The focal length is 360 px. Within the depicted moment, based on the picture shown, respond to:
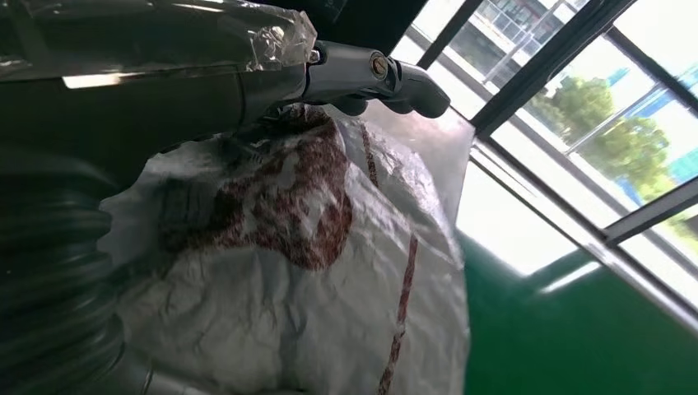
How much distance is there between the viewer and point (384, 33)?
0.324m

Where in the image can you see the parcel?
(305, 288)

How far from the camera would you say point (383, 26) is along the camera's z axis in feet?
1.055
